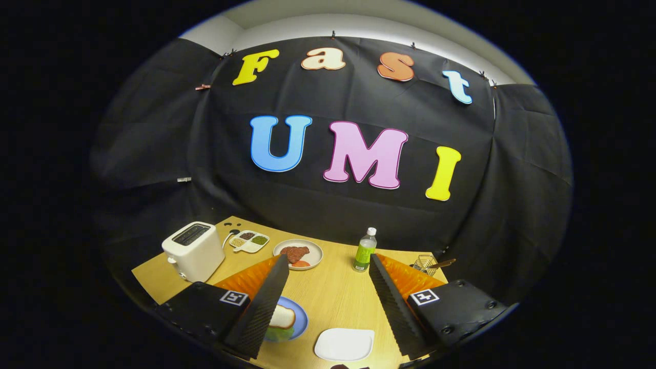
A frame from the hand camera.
What distance separates pixel (459,265) from the camera (centimeters)?
=> 70.8 centimetres
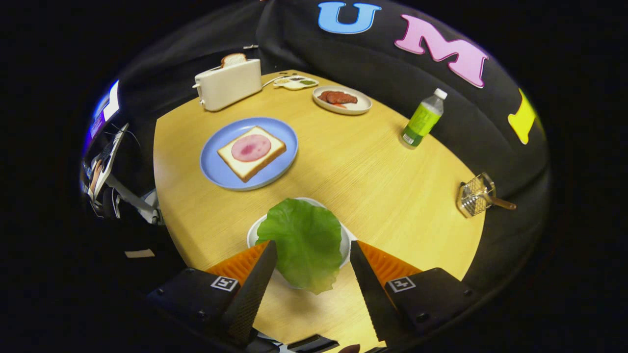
What distance separates pixel (325,173) from the camera (centimeters)?
=> 30.9 centimetres
